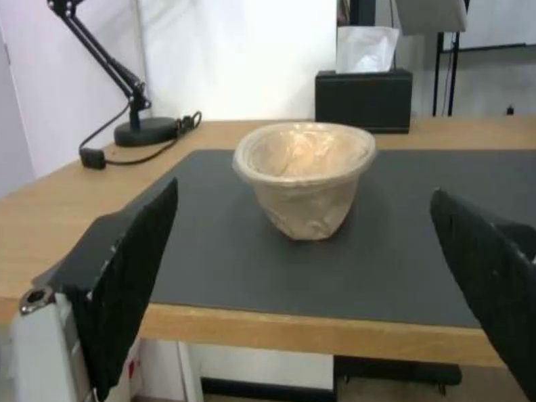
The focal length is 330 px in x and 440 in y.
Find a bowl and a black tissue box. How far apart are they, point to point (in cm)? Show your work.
Bowl: pixel (302, 166), depth ~ 41.3 cm
Black tissue box: pixel (371, 102), depth ~ 68.2 cm
Difference in the image plane ~ 20.4 cm
Depth difference = 68.2 - 41.3 = 26.9 cm
Distance = sqrt(difference in the image plane**2 + depth difference**2) = sqrt(20.4**2 + 26.9**2) = 33.8 cm
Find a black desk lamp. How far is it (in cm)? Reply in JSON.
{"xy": [148, 130], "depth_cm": 72.0}
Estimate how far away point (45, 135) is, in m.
0.98
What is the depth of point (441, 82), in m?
2.61
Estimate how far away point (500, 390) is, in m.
1.21
